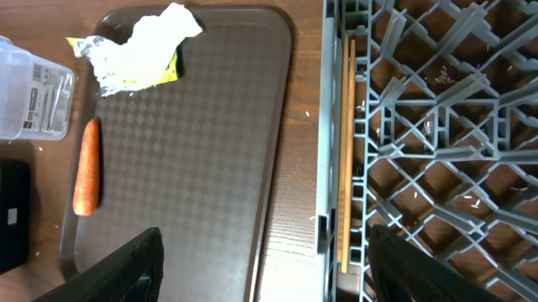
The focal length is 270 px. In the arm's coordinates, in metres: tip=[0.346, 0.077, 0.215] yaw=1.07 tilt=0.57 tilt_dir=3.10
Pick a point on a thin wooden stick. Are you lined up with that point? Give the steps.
Thin wooden stick: pixel (345, 93)
Going straight down, the gripper lands at: (321, 195)
Offset right in the image ≈ 0.027 m
Offset up in the image ≈ 0.108 m
Image right, in the arm's axes = (cos(yaw), sin(yaw)) = (cos(1.07), sin(1.07)) = (0.480, 0.877)
Image up, in the arm's axes = (-sin(yaw), cos(yaw)) = (-0.877, 0.480)
Move = offset right * image right + offset up * image up = 0.027 * (0.480, 0.877) + 0.108 * (-0.877, 0.480) = (-0.082, 0.076) m
Goal = tip + move = (0.346, 0.077) + (-0.082, 0.076) = (0.264, 0.153) m
Length of the move = sqrt((-0.082)^2 + 0.076^2) = 0.112 m
Lined up (within 0.02 m)? 0.112 >= 0.02, so no
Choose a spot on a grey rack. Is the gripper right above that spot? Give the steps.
Grey rack: pixel (361, 13)
Going straight down, the gripper lands at: (321, 195)
Offset right in the image ≈ 0.046 m
Offset up in the image ≈ 0.197 m
Image right, in the arm's axes = (cos(yaw), sin(yaw)) = (cos(1.07), sin(1.07)) = (0.480, 0.877)
Image up, in the arm's axes = (-sin(yaw), cos(yaw)) = (-0.877, 0.480)
Move = offset right * image right + offset up * image up = 0.046 * (0.480, 0.877) + 0.197 * (-0.877, 0.480) = (-0.151, 0.135) m
Goal = tip + move = (0.346, 0.077) + (-0.151, 0.135) = (0.195, 0.212) m
Length of the move = sqrt((-0.151)^2 + 0.135^2) = 0.203 m
Lined up (within 0.02 m)? 0.203 >= 0.02, so no
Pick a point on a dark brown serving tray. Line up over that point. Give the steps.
Dark brown serving tray: pixel (189, 130)
Going straight down, the gripper lands at: (321, 195)
Offset right in the image ≈ -0.170 m
Offset up in the image ≈ 0.080 m
Image right, in the arm's axes = (cos(yaw), sin(yaw)) = (cos(1.07), sin(1.07)) = (0.480, 0.877)
Image up, in the arm's axes = (-sin(yaw), cos(yaw)) = (-0.877, 0.480)
Move = offset right * image right + offset up * image up = -0.170 * (0.480, 0.877) + 0.080 * (-0.877, 0.480) = (-0.152, -0.111) m
Goal = tip + move = (0.346, 0.077) + (-0.152, -0.111) = (0.194, -0.034) m
Length of the move = sqrt((-0.152)^2 + (-0.111)^2) = 0.188 m
Lined up to begin with (within 0.02 m)? 0.188 >= 0.02, so no
